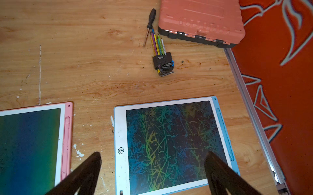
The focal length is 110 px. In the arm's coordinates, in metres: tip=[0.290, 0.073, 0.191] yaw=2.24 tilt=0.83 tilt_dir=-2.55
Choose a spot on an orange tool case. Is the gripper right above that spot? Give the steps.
Orange tool case: pixel (201, 20)
Where the gripper would land: (148, 147)
Offset right in the image ~ 0.146 m
Offset up in the image ~ 0.325 m
Image right, in the arm's axes = (cos(yaw), sin(yaw)) = (cos(2.24), sin(2.24)) = (-0.620, 0.784)
Image up, in the arm's axes = (-sin(yaw), cos(yaw)) = (-0.784, -0.620)
Move = offset right * image right + offset up * image up = 0.146 * (-0.620, 0.784) + 0.325 * (-0.784, -0.620) = (-0.345, -0.087) m
Goal = tip + move = (0.290, 0.073) + (-0.345, -0.087) = (-0.055, -0.014) m
Length of the move = sqrt((-0.345)**2 + (-0.087)**2) = 0.356 m
Lined up (within 0.02 m)? 0.356 >= 0.02, so no
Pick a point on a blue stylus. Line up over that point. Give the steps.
Blue stylus: pixel (223, 130)
Where the gripper would land: (148, 147)
Offset right in the image ~ 0.198 m
Offset up in the image ~ 0.039 m
Image right, in the arm's axes = (cos(yaw), sin(yaw)) = (cos(2.24), sin(2.24)) = (-0.620, 0.784)
Image up, in the arm's axes = (-sin(yaw), cos(yaw)) = (-0.784, -0.620)
Move = offset right * image right + offset up * image up = 0.198 * (-0.620, 0.784) + 0.039 * (-0.784, -0.620) = (-0.153, 0.131) m
Goal = tip + move = (0.290, 0.073) + (-0.153, 0.131) = (0.137, 0.204) m
Length of the move = sqrt((-0.153)**2 + 0.131**2) = 0.201 m
Lined up already (within 0.02 m)? 0.201 >= 0.02, so no
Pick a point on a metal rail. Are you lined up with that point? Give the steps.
Metal rail: pixel (251, 109)
Where the gripper would land: (148, 147)
Offset right in the image ~ 0.314 m
Offset up in the image ~ 0.099 m
Image right, in the arm's axes = (cos(yaw), sin(yaw)) = (cos(2.24), sin(2.24)) = (-0.620, 0.784)
Image up, in the arm's axes = (-sin(yaw), cos(yaw)) = (-0.784, -0.620)
Move = offset right * image right + offset up * image up = 0.314 * (-0.620, 0.784) + 0.099 * (-0.784, -0.620) = (-0.272, 0.185) m
Goal = tip + move = (0.290, 0.073) + (-0.272, 0.185) = (0.018, 0.258) m
Length of the move = sqrt((-0.272)**2 + 0.185**2) = 0.329 m
Lined up (within 0.02 m)? 0.329 >= 0.02, so no
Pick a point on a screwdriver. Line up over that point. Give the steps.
Screwdriver: pixel (149, 25)
Where the gripper would land: (148, 147)
Offset right in the image ~ -0.007 m
Offset up in the image ~ 0.337 m
Image right, in the arm's axes = (cos(yaw), sin(yaw)) = (cos(2.24), sin(2.24)) = (-0.620, 0.784)
Image up, in the arm's axes = (-sin(yaw), cos(yaw)) = (-0.784, -0.620)
Move = offset right * image right + offset up * image up = -0.007 * (-0.620, 0.784) + 0.337 * (-0.784, -0.620) = (-0.260, -0.214) m
Goal = tip + move = (0.290, 0.073) + (-0.260, -0.214) = (0.030, -0.141) m
Length of the move = sqrt((-0.260)**2 + (-0.214)**2) = 0.337 m
Lined up already (within 0.02 m)? 0.337 >= 0.02, so no
